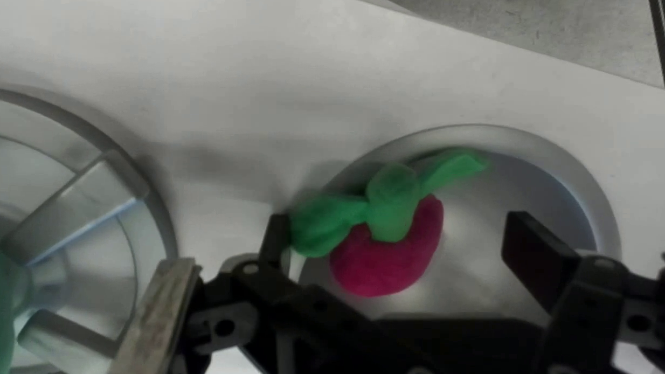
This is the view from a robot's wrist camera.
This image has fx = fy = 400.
Estimate, in the real 3D scene, the distance from the spot at pixel <423, 91> to the spot at pixel <576, 67>.

2.5 inches

Estimate, in the real 3D scene, the distance from the spot at pixel <60, 346> to the spot at pixel <244, 21>.

4.9 inches

Estimate, in the real 3D scene, the distance from the spot at pixel <136, 253> to the spot at pixel <600, 37>.

36.4 inches

The spot at pixel <600, 37> closer than the spot at pixel <244, 21>? Answer yes or no.

no

